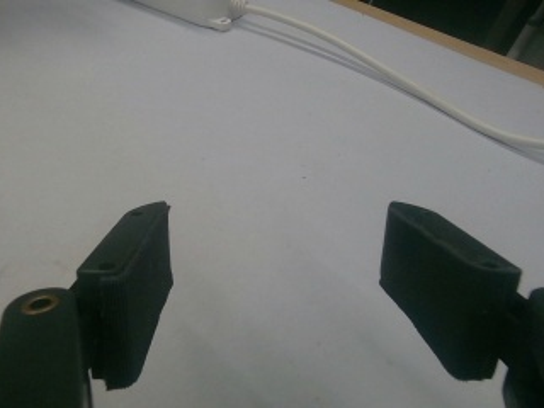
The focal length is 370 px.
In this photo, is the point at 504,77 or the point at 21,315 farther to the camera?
the point at 504,77

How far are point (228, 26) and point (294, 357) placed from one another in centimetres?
32.1

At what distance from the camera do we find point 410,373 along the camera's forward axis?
0.506ft

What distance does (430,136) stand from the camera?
0.918 ft

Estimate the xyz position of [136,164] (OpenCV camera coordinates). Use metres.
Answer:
(-0.080, -0.024, 0.213)

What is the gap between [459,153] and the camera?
0.887 feet

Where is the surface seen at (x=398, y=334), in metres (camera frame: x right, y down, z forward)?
(0.054, 0.056, 0.166)

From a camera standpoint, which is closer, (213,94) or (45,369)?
(45,369)

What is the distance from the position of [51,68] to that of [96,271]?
10.82 inches

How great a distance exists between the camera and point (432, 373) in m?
0.156

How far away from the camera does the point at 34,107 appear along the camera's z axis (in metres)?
0.234

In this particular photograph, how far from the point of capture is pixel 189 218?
191mm

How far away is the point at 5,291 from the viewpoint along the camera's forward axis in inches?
5.74

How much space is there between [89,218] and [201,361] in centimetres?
9.3

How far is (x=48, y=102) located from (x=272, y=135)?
157 millimetres

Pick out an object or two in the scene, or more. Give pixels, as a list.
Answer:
- cable [402,84]

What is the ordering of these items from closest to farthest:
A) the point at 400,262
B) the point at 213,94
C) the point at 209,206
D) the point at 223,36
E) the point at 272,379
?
the point at 400,262 → the point at 272,379 → the point at 209,206 → the point at 213,94 → the point at 223,36

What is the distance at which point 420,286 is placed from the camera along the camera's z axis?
0.290 feet
